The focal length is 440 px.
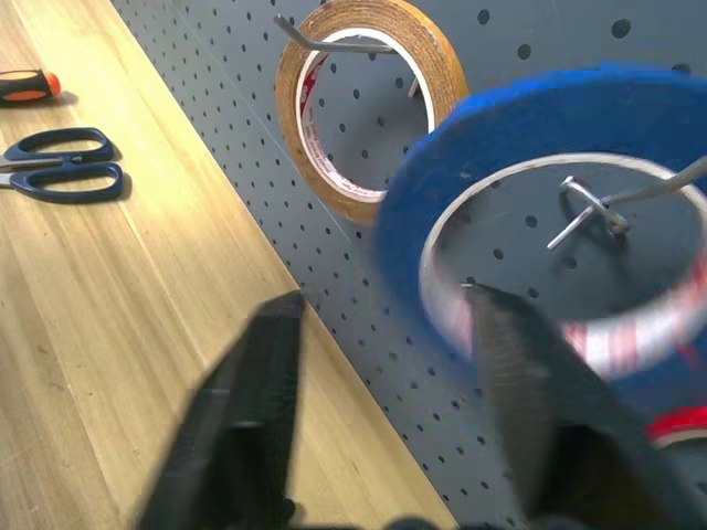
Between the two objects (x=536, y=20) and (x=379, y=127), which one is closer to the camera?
(x=536, y=20)

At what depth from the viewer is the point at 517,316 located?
8.4 centimetres

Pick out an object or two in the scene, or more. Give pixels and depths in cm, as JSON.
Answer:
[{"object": "small screwdriver", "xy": [28, 84], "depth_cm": 36.9}]

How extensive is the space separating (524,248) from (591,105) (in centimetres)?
11.2

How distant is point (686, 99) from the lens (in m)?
0.097

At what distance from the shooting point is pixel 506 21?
0.174 m

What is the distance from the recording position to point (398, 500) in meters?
0.303

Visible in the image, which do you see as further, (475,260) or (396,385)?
(396,385)

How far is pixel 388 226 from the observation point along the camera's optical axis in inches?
5.63

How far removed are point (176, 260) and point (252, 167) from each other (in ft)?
0.330

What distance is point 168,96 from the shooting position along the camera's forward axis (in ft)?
1.455

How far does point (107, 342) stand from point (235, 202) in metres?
0.163

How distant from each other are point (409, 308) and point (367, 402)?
19.7 centimetres

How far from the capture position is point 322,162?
233 millimetres

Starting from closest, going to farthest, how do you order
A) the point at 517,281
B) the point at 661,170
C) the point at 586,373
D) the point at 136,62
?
the point at 586,373 → the point at 661,170 → the point at 517,281 → the point at 136,62

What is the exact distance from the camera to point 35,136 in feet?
1.173

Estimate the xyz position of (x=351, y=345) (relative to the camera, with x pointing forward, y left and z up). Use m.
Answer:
(0.339, -0.003, -0.061)

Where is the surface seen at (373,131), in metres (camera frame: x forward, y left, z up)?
(0.246, -0.015, 0.076)
